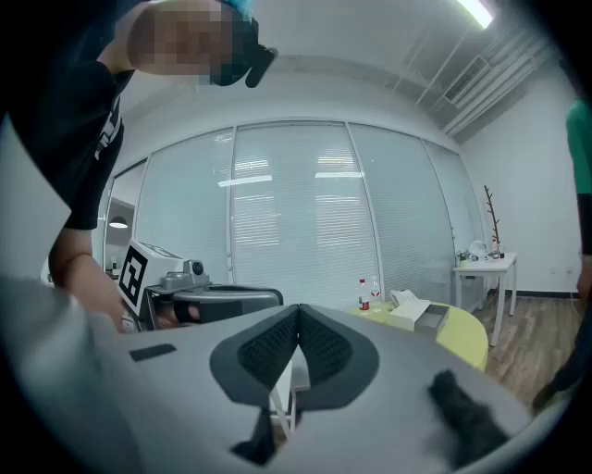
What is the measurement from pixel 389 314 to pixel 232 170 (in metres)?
1.43

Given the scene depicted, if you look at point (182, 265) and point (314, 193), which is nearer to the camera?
point (182, 265)

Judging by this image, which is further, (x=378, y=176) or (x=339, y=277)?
(x=378, y=176)

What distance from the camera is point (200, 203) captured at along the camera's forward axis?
37.61 inches

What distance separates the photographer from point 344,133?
1165 millimetres

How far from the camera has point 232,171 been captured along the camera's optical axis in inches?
40.04

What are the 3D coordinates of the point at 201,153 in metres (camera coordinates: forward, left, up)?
(1.023, 0.908, 0.766)

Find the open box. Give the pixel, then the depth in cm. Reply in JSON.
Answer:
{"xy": [420, 314], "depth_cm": 48.4}

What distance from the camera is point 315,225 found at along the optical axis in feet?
3.31

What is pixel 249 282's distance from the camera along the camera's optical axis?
36.07 inches

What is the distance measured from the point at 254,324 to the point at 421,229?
5.104ft

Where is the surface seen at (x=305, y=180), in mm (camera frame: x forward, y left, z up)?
(1051, -49, 431)

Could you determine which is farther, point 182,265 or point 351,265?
point 351,265

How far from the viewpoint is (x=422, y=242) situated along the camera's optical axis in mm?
1060

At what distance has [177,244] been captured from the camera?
0.89m

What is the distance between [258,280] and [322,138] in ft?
4.34

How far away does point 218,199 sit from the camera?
3.185ft

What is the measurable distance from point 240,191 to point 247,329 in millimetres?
1100
